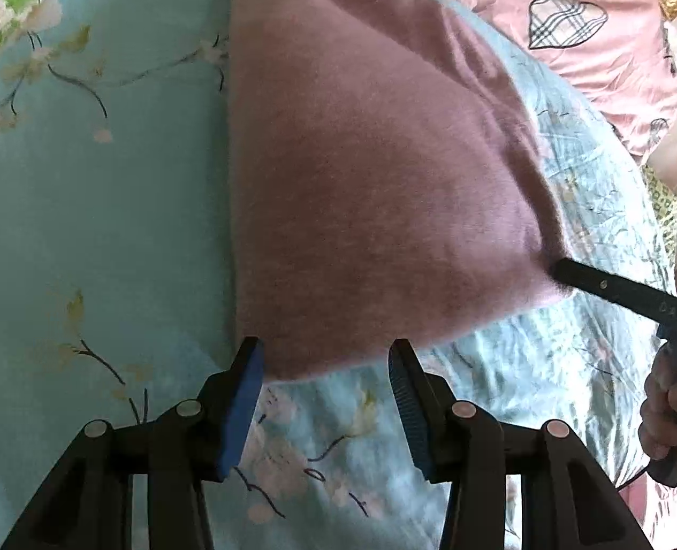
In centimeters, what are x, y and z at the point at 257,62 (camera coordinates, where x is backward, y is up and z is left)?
(-14.5, 11.1, 4.2)

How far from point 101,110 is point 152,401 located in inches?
6.70

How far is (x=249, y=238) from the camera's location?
134mm

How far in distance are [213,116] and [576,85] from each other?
781 millimetres

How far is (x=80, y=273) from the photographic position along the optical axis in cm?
12.3

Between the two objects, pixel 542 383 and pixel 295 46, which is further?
pixel 542 383

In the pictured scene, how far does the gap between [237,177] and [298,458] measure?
0.135 meters

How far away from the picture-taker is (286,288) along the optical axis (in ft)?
0.435

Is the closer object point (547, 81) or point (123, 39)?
point (123, 39)

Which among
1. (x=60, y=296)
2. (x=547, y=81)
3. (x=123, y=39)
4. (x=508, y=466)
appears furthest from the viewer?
(x=547, y=81)

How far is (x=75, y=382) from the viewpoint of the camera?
0.357 ft

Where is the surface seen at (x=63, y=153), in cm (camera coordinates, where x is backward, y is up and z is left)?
(-13.0, 6.7, 15.6)

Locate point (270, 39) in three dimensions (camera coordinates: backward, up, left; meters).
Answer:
(-0.148, 0.131, 0.037)

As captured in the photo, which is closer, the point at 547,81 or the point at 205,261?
the point at 205,261

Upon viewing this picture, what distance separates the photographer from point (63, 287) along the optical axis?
118 mm

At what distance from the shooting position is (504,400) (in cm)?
20.6

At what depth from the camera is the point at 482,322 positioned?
6.43 inches

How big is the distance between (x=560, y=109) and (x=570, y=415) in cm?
49.7

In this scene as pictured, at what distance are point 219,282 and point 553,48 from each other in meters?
0.727

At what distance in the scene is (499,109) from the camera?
0.712 feet

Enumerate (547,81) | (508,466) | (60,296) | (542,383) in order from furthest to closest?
(547,81)
(542,383)
(60,296)
(508,466)

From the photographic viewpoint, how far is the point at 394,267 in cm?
14.3

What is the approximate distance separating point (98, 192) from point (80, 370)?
0.299 feet
